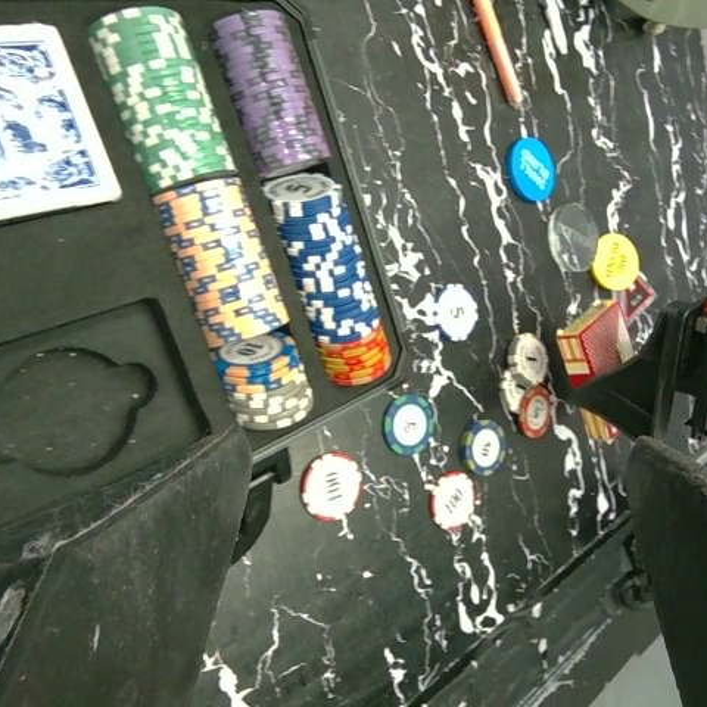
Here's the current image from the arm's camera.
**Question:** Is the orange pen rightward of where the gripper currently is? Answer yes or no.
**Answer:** yes

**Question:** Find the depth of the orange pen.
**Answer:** 47.1cm

